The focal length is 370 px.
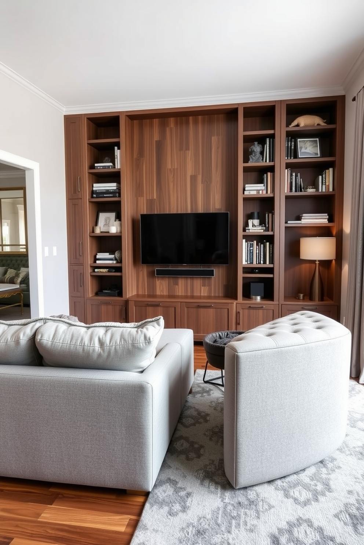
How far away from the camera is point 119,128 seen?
486cm

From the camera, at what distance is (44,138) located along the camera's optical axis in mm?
4195

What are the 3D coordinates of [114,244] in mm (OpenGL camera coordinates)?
(-912, 383, -4934)

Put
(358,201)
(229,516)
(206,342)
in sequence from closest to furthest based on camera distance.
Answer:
(229,516) < (206,342) < (358,201)

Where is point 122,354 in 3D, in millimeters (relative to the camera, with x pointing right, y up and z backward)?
(-281, -385, -1717)

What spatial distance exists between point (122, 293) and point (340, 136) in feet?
10.2

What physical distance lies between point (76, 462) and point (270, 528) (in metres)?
0.90

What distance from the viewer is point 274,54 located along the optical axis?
10.9 ft

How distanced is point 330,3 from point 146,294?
11.6 ft

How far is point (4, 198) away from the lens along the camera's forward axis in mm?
7871

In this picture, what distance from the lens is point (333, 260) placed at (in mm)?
4219

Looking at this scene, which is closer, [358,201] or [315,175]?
[358,201]

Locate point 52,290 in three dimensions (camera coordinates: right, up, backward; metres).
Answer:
(-1.55, -0.22, -4.37)

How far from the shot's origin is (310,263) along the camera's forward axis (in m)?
4.46

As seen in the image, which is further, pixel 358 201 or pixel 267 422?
pixel 358 201

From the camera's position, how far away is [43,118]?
165 inches

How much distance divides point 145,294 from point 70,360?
3.11 meters

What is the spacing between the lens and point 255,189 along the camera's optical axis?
432cm

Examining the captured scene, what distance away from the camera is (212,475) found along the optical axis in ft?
6.17

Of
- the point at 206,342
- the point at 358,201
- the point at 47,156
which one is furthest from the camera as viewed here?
the point at 47,156

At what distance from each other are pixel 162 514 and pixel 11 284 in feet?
20.8

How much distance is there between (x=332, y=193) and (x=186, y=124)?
1.98 m

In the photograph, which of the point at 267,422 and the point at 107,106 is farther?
the point at 107,106
